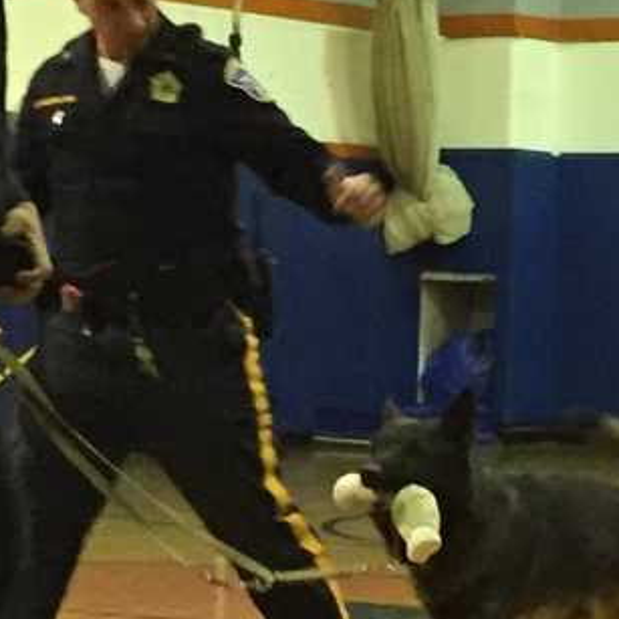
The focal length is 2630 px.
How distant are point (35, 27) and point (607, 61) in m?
4.15

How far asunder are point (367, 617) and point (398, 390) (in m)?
8.47

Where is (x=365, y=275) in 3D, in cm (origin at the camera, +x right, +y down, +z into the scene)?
(35, -21, 1636)

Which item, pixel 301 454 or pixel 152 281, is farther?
pixel 301 454

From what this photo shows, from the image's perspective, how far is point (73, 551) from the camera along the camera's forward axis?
5.73 metres

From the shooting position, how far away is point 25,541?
3931mm

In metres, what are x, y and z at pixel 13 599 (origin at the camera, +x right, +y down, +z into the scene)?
(-0.44, 0.43, 3.94)

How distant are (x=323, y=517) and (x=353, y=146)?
5489 millimetres

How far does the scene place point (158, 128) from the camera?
5699 millimetres

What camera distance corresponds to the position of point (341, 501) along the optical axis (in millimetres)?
5256

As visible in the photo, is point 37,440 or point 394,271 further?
point 394,271

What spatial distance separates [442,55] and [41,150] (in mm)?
11004

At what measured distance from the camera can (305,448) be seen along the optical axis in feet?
51.8

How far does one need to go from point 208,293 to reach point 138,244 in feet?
0.61

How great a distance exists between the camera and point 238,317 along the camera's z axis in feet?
18.9

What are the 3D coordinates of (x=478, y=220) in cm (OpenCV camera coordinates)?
(107, -56, 1657)

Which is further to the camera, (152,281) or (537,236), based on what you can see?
(537,236)

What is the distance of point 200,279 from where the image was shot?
5712 mm

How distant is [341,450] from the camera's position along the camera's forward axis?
15.7 meters

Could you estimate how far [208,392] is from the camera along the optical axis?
568cm

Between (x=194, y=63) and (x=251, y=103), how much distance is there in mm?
158
